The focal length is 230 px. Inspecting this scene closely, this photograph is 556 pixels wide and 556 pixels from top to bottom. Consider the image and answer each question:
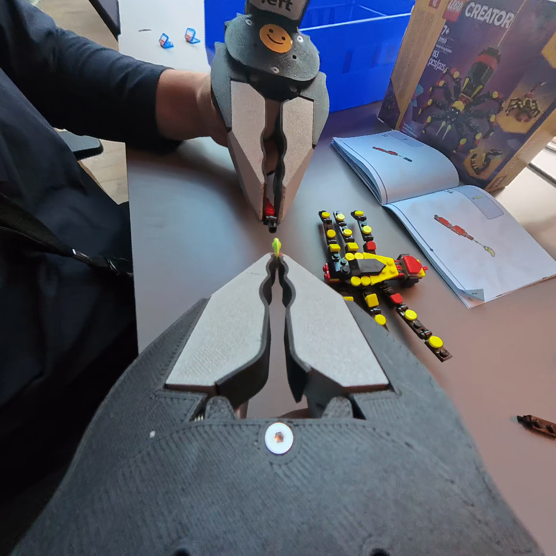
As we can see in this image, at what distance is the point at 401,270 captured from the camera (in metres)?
0.197

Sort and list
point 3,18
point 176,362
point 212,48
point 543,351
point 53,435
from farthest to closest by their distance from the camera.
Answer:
point 212,48 > point 3,18 > point 53,435 > point 543,351 > point 176,362

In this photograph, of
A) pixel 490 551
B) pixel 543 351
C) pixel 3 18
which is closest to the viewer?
pixel 490 551

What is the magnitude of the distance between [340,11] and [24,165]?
56.9 cm

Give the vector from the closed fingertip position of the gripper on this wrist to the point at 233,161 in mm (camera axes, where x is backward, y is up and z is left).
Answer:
(-17, 71, 32)

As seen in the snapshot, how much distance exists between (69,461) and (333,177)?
0.402 m

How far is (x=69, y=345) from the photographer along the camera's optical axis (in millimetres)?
198

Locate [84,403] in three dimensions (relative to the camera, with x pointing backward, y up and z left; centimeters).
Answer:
(-21.8, -11.7, 18.1)

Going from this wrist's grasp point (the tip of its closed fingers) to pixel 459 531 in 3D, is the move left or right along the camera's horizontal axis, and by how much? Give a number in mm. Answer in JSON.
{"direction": "right", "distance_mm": 30}

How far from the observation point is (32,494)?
0.564 feet

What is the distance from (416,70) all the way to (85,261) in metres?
0.428

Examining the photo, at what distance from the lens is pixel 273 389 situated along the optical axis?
0.165 metres

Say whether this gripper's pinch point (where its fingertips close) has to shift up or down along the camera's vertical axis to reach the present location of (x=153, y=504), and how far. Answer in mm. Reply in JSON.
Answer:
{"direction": "down", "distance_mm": 54}

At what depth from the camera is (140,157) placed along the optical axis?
31.2 cm

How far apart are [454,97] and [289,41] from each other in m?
0.201

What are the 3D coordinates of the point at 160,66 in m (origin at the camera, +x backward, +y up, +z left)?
(-0.266, 0.241, 0.134)

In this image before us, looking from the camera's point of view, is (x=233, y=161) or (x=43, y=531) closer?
(x=43, y=531)

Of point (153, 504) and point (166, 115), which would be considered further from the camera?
point (166, 115)

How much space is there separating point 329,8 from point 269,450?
2.152 ft

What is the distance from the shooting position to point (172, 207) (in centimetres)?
26.2

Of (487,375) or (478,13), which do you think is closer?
(487,375)

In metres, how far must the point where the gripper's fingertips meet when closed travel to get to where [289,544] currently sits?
0.129

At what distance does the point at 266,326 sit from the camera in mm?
83

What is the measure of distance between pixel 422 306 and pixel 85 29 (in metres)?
4.424

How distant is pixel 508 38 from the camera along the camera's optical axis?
0.205 m

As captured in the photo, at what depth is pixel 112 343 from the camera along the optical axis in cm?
23.2

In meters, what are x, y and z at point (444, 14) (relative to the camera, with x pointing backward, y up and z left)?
(-0.242, 0.273, -0.173)
